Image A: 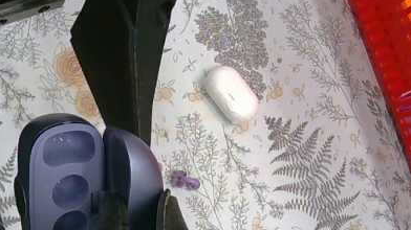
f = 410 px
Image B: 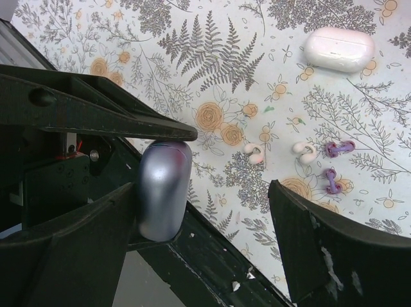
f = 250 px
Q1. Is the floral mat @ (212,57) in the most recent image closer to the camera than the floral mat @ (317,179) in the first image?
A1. yes

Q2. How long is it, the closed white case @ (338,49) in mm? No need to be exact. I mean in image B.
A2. 66 millimetres

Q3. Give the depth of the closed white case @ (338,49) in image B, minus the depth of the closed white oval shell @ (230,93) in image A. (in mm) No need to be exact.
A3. -174 millimetres

